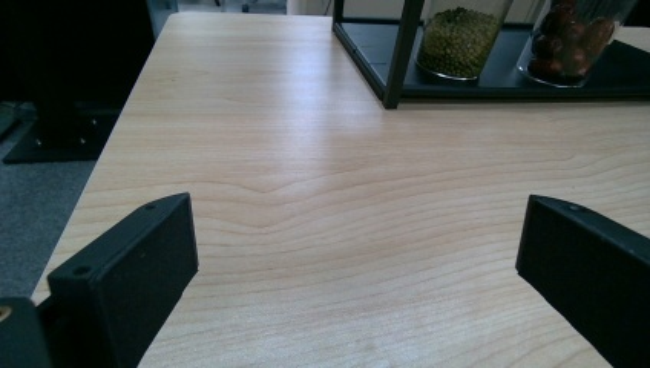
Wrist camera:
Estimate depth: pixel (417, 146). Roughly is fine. 23 cm
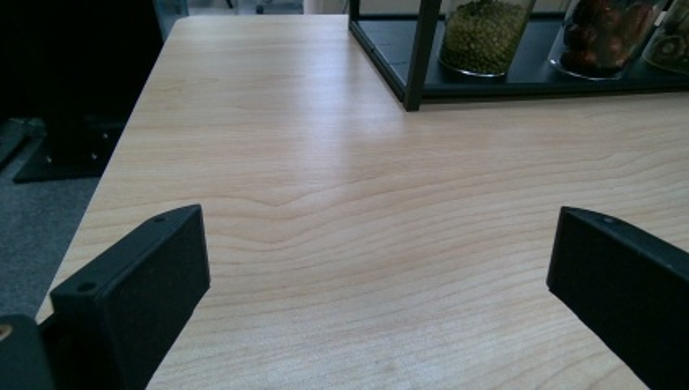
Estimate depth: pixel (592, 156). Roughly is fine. 23 cm
